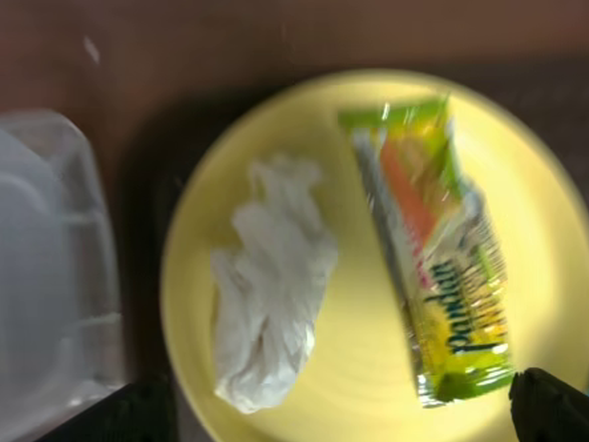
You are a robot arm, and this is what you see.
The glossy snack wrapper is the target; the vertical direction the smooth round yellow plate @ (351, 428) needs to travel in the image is up.
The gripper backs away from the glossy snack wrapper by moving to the left.
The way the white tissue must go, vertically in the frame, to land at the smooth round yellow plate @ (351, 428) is down.
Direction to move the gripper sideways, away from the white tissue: right.
